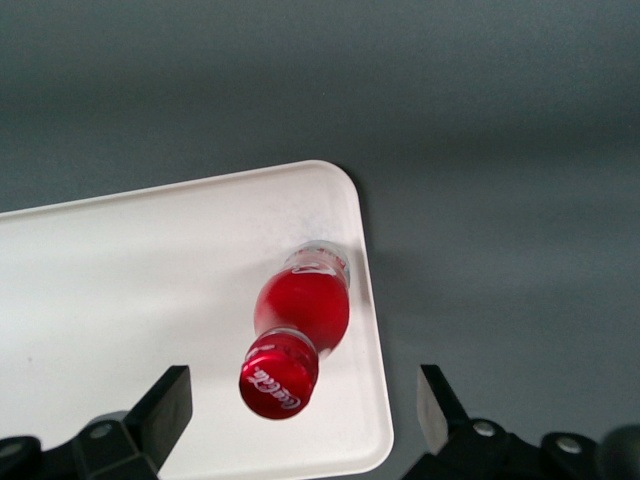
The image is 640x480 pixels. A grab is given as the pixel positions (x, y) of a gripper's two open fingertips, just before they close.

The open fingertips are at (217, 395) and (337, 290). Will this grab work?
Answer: Yes

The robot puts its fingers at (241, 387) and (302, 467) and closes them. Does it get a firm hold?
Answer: No

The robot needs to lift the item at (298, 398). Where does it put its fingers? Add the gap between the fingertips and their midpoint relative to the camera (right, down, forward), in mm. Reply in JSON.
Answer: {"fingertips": [[231, 336], [339, 371]], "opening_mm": 54, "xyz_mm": [-18, 54, 181]}

